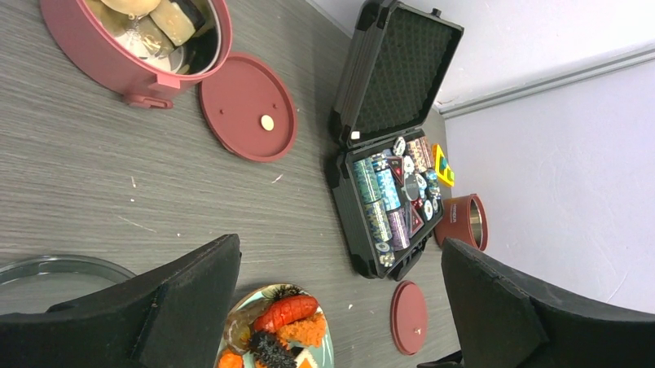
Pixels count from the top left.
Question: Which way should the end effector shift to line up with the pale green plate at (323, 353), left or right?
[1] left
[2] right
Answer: 1

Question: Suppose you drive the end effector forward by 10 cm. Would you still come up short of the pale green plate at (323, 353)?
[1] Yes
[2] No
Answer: 2

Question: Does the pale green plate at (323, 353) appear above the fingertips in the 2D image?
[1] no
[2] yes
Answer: 1

